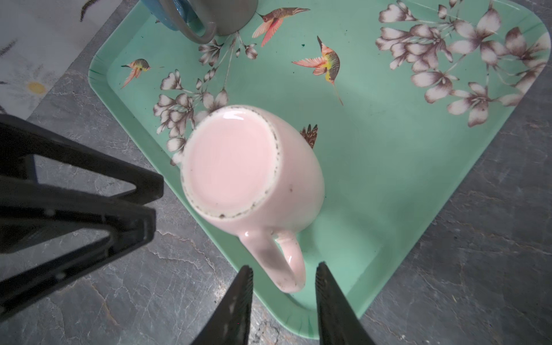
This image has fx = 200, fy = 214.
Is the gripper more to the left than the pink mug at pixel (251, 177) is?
No
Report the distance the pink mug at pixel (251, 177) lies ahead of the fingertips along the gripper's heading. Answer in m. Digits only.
0.014
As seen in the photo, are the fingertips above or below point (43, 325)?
Above
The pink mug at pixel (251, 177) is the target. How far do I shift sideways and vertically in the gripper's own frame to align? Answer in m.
0.012 left, 0.044 up
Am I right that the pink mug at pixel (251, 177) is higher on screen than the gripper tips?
Yes
